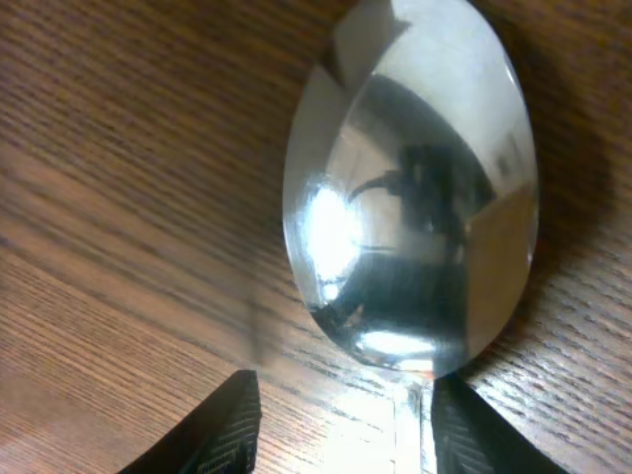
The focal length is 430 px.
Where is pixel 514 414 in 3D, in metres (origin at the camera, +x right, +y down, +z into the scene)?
(0.045, 0.040, 0.094)

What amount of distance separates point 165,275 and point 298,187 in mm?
46

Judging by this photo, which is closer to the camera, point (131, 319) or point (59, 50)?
point (59, 50)

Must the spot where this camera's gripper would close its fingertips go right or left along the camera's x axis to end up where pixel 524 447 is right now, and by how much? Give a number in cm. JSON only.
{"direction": "right", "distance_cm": 2.5}

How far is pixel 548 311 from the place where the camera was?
0.272ft

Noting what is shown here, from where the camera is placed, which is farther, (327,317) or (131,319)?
(131,319)

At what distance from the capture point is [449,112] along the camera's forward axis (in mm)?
65

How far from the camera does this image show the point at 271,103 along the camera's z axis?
0.265ft

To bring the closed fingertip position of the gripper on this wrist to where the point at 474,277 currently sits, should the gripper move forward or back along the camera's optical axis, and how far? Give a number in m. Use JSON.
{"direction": "back", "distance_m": 0.023}

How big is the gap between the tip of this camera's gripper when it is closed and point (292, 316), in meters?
0.020

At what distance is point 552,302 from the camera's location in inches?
3.23

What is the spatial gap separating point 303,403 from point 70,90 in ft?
0.291

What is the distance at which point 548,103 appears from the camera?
69 millimetres

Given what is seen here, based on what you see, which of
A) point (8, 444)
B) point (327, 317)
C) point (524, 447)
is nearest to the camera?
point (524, 447)

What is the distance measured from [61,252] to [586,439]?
0.433ft

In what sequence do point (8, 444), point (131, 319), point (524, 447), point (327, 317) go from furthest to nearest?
point (8, 444) → point (131, 319) → point (327, 317) → point (524, 447)

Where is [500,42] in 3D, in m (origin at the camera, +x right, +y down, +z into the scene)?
(0.030, -0.032, 0.067)

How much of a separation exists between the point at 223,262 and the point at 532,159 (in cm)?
6.6

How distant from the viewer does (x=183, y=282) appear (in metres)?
0.103

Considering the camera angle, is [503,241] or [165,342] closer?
[503,241]

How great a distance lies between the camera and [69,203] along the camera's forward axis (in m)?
0.102

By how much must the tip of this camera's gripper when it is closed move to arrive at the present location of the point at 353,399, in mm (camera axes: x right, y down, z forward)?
(4, 5, 9)

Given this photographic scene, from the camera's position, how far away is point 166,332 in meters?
0.111

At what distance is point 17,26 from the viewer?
88 mm

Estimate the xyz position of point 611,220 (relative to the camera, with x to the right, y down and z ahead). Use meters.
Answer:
(0.053, -0.003, 0.074)

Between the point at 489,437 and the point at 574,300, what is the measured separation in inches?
1.41
